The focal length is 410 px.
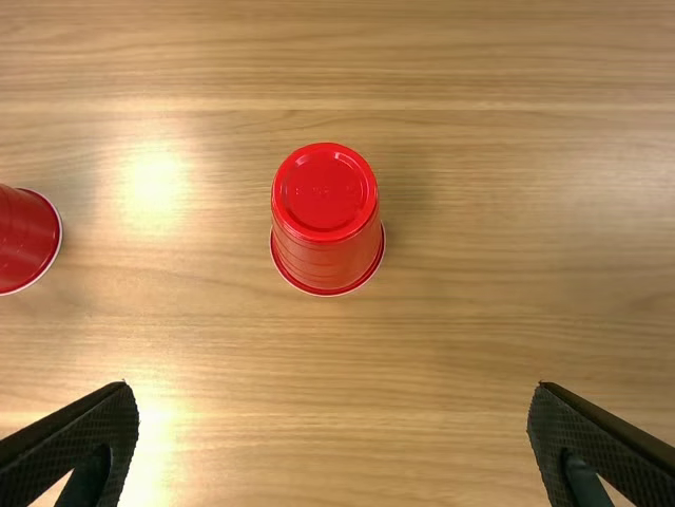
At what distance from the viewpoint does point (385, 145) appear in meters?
0.371

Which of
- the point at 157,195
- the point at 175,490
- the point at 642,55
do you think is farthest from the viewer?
the point at 642,55

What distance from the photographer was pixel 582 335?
0.333 meters

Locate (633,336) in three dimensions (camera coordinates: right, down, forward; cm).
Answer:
(24.9, 6.7, 33.3)

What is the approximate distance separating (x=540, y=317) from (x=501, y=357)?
0.048m

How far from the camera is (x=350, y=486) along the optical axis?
309 mm

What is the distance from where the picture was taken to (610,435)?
0.221ft

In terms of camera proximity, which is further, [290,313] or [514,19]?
[514,19]

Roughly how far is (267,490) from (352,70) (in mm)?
370

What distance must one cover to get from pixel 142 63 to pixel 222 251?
0.206 m

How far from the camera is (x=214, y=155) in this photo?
14.55 inches

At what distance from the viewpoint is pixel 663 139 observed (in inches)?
14.61

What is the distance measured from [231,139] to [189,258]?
0.114 metres

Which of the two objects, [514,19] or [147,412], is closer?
[147,412]

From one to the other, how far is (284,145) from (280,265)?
11.2 cm

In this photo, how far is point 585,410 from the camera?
2.96 inches

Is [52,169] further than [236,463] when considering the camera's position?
Yes

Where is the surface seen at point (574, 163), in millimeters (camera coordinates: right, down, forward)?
(220, -83, 366)

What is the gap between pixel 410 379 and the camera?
32.6cm

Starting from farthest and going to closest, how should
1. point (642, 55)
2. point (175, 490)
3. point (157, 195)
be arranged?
point (642, 55) → point (157, 195) → point (175, 490)

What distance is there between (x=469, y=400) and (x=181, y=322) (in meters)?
0.241

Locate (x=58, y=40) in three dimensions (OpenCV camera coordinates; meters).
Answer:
(-0.267, -0.211, 0.397)

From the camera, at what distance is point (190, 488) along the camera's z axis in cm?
30.9
